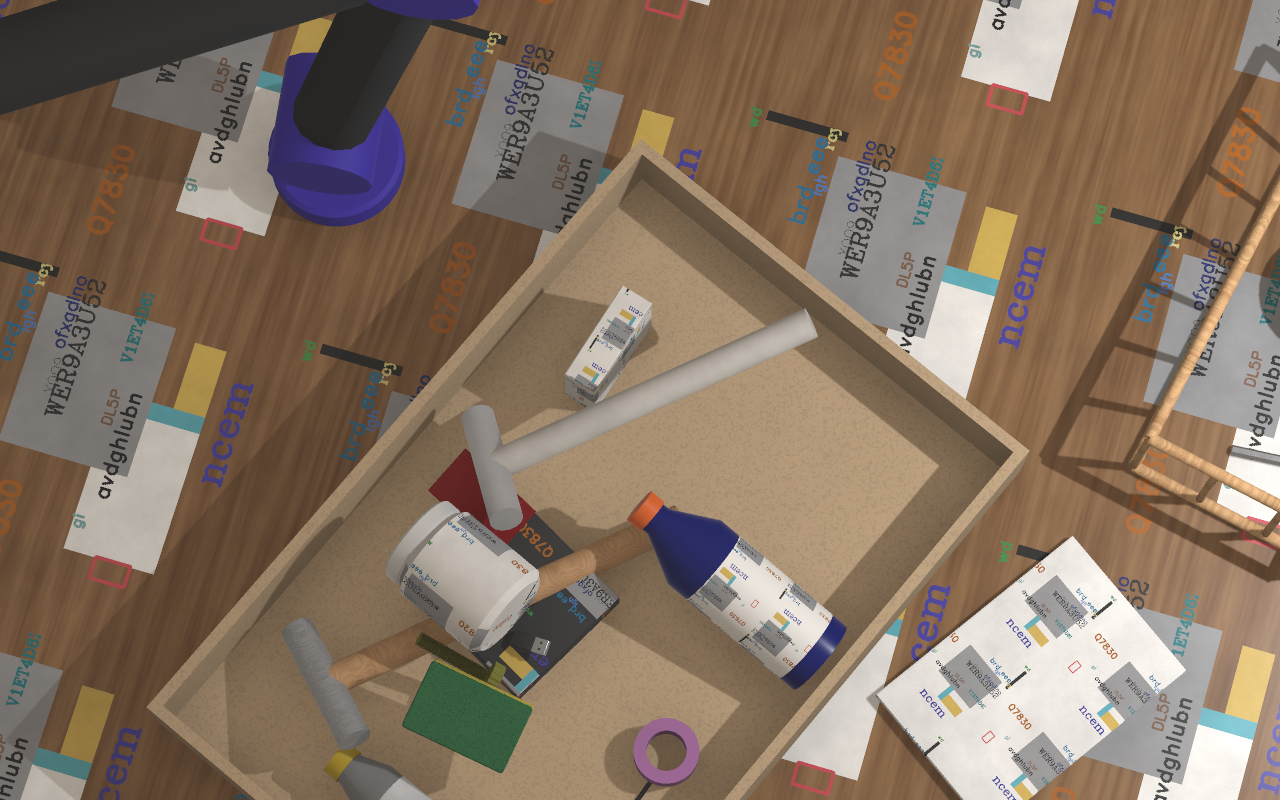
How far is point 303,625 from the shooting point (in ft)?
10.448

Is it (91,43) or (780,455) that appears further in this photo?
(780,455)

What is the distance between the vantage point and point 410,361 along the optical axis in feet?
10.752

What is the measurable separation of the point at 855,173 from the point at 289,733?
65.0 centimetres

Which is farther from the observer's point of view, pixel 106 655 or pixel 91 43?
pixel 106 655

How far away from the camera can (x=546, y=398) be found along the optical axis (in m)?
3.268

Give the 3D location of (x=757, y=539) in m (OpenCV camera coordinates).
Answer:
(0.094, 0.112, 3.242)

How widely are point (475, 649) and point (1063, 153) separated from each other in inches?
25.46

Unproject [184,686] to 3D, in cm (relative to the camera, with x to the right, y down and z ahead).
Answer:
(-35.6, 22.4, 315.7)

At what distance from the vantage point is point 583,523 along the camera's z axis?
3245 millimetres

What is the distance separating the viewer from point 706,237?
329.8cm

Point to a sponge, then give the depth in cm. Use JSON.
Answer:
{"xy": [467, 715], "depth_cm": 312.5}

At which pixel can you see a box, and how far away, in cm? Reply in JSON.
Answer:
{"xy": [608, 348], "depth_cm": 319.9}

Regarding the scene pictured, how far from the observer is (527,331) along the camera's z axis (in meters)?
3.280

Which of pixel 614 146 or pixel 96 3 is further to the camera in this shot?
pixel 614 146

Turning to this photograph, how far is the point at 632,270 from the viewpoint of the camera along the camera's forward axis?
3292mm

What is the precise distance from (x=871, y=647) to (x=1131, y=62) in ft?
1.776

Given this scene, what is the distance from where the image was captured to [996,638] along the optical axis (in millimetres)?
3217

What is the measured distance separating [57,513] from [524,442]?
15.39 inches
